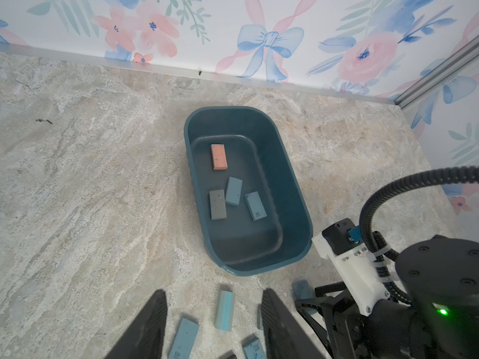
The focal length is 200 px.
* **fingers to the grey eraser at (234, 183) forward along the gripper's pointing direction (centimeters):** 24.6
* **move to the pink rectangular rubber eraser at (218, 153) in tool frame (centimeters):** right 0.5, down 3.2 and forward 28.0
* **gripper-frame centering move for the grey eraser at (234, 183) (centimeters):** right 3.2 and down 7.1
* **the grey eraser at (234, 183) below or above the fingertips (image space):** above
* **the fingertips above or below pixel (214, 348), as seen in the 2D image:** above
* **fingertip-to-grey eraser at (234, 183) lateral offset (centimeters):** right 3.2
